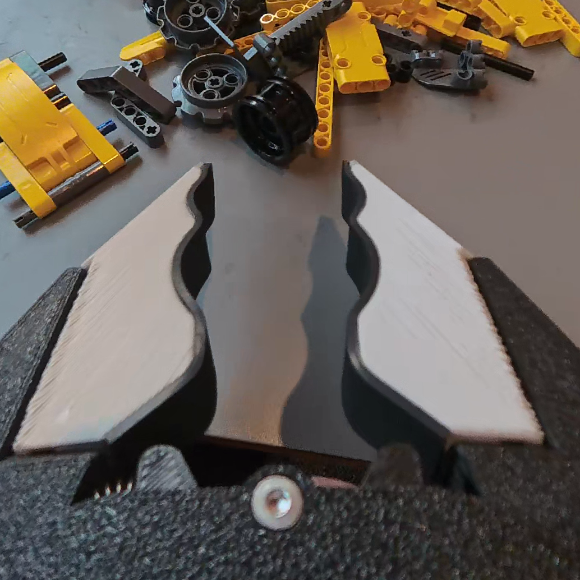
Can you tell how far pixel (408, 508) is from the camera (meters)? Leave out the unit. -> 0.056
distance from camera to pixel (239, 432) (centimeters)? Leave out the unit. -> 15.1
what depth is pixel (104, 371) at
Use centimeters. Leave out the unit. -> 7.4
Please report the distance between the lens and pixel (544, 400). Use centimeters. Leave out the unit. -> 7.2
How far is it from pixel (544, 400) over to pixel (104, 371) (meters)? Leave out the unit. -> 0.067
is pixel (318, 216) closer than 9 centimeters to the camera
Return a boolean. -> False
